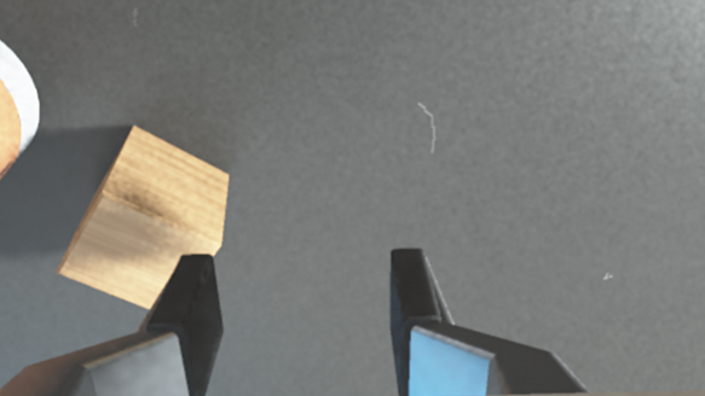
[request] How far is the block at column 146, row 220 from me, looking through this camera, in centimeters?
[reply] about 15.1 centimeters
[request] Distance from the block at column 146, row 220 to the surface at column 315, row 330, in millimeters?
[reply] about 107 millimeters
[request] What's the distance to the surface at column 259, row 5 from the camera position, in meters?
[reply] about 0.169 meters
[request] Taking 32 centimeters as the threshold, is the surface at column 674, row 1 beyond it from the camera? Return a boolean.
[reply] false
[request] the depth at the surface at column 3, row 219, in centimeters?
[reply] about 19.3 centimeters
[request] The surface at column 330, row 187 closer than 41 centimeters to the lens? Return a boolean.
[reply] true
